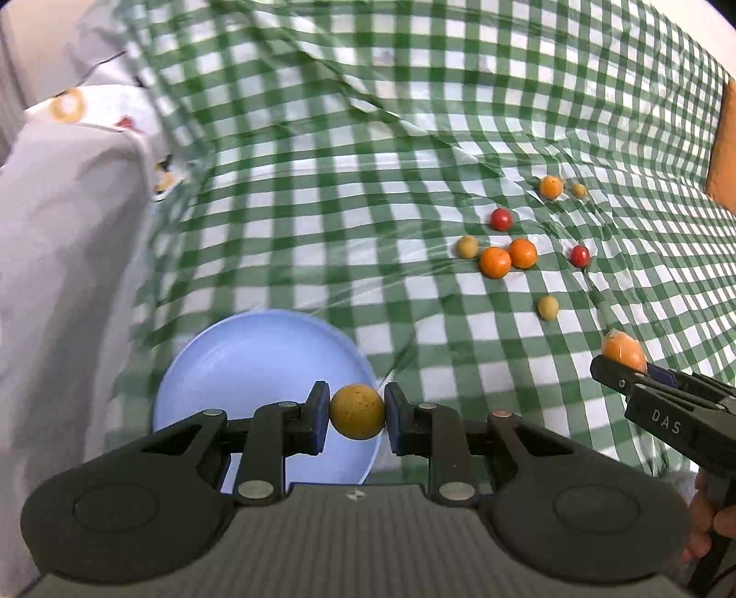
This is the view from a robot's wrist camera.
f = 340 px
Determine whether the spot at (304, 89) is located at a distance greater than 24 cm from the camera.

Yes.

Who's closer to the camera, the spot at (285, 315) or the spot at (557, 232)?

Of the two, the spot at (285, 315) and the spot at (557, 232), the one nearest the camera is the spot at (285, 315).

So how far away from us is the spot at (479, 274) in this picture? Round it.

Looking through the camera, the spot at (479, 274) is about 38 cm away.

